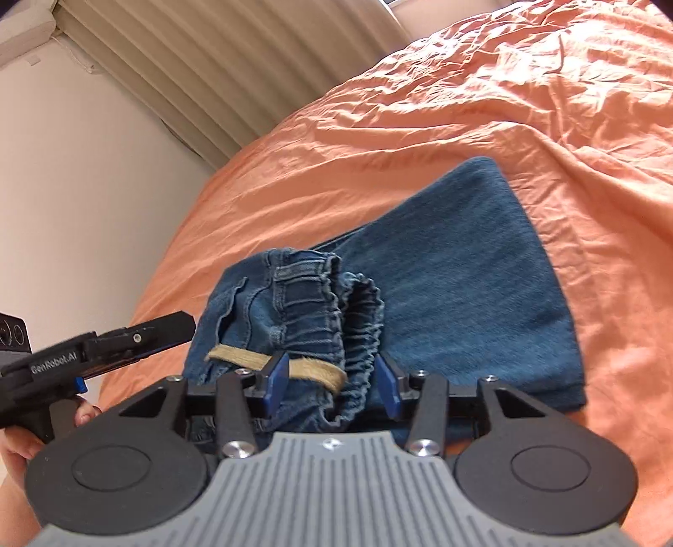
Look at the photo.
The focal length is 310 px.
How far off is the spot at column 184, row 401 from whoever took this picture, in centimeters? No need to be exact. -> Maybe 8 cm.
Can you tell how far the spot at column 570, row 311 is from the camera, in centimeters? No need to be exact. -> Looks like 16 cm.
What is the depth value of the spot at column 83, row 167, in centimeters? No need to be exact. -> Roughly 112 cm.
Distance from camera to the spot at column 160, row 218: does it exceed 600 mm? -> Yes
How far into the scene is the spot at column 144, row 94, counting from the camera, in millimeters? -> The spot at column 144, row 94 sits about 1424 mm away.
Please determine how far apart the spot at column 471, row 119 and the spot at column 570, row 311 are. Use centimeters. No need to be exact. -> ~29 cm
